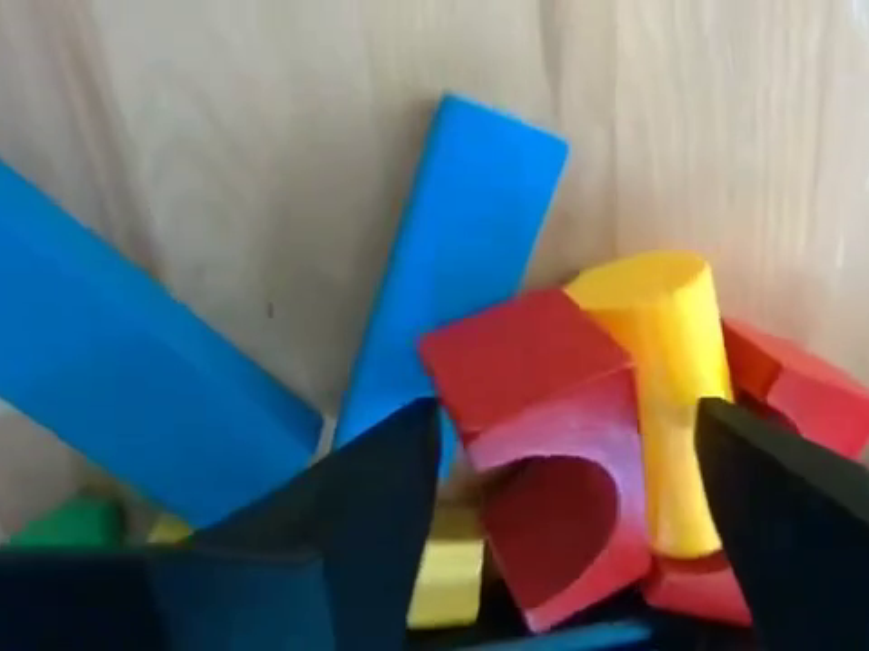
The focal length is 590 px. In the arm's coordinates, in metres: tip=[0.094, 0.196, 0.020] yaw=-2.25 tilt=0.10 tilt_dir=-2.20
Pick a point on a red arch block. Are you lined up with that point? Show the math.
Red arch block: pixel (549, 489)
Going straight down, the gripper lands at: (576, 423)
Error right in the image ~ -0.003 m
Error up in the image ~ -0.025 m
Image right, in the arm's axes = (cos(yaw), sin(yaw)) = (cos(-2.25), sin(-2.25)) = (-0.628, -0.778)
Image up, in the arm's axes = (-sin(yaw), cos(yaw)) = (0.778, -0.628)
Move = error right * image right + error up * image up = -0.003 * (-0.628, -0.778) + (-0.025) * (0.778, -0.628) = (-0.018, 0.018) m
Target = tip + move = (0.094, 0.196) + (-0.018, 0.018) = (0.076, 0.214) m
Length of the move = sqrt((-0.018)**2 + 0.018**2) = 0.025 m
Lined up (within 0.02 m)? 0.025 >= 0.02, so no
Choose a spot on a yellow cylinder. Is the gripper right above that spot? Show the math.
Yellow cylinder: pixel (667, 398)
Going straight down, the gripper lands at: (576, 423)
Error right in the image ~ 0.016 m
Error up in the image ~ 0.005 m
Image right, in the arm's axes = (cos(yaw), sin(yaw)) = (cos(-2.25), sin(-2.25)) = (-0.628, -0.778)
Image up, in the arm's axes = (-sin(yaw), cos(yaw)) = (0.778, -0.628)
Move = error right * image right + error up * image up = 0.016 * (-0.628, -0.778) + 0.005 * (0.778, -0.628) = (-0.006, -0.016) m
Target = tip + move = (0.094, 0.196) + (-0.006, -0.016) = (0.088, 0.180) m
Length of the move = sqrt((-0.006)**2 + (-0.016)**2) = 0.017 m
Lined up (within 0.02 m)? 0.017 < 0.02, so yes
